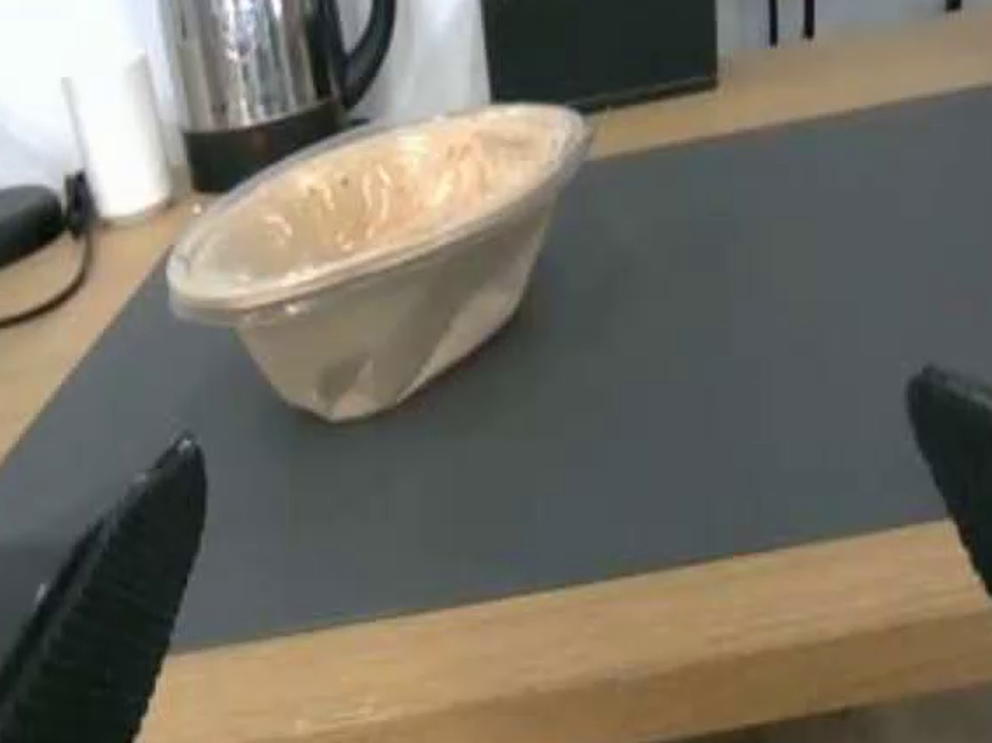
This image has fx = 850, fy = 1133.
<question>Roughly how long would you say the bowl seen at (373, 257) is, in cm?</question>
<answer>18.3</answer>
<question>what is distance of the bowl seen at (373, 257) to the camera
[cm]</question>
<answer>30.7</answer>
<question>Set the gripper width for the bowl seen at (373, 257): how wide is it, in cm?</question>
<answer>12.3</answer>
